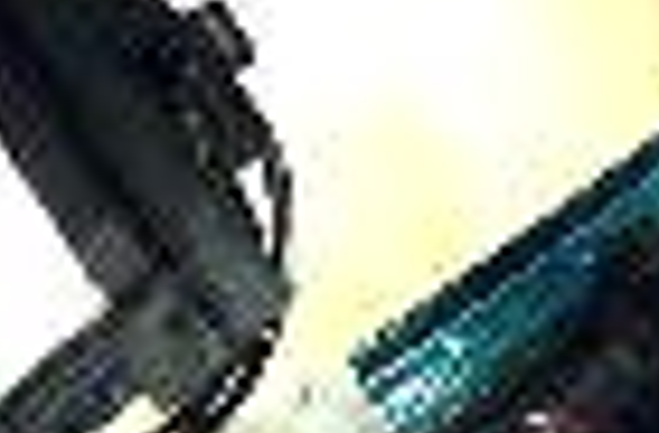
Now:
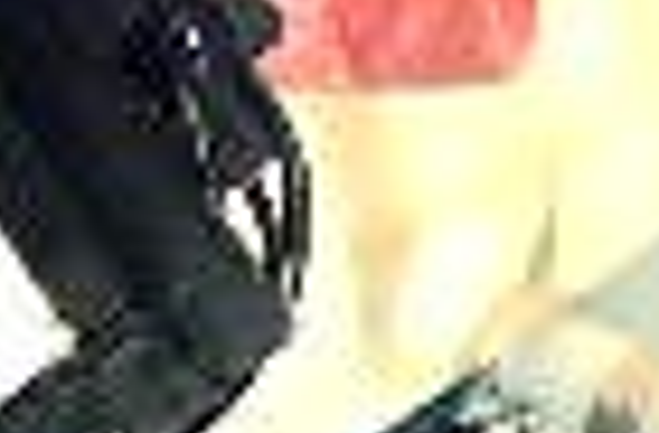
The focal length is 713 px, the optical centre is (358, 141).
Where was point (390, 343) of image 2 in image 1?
out of view
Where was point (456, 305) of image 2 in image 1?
out of view
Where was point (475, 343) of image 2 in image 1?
out of view
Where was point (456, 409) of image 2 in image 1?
out of view
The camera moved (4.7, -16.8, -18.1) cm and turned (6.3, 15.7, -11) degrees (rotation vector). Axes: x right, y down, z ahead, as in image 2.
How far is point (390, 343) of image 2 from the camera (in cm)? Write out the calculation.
Match in image 1: out of view, so can't triangulate
Estimated depth: about 47.4 cm
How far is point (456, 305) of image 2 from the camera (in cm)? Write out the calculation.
Match in image 1: out of view, so can't triangulate
Estimated depth: about 51.4 cm
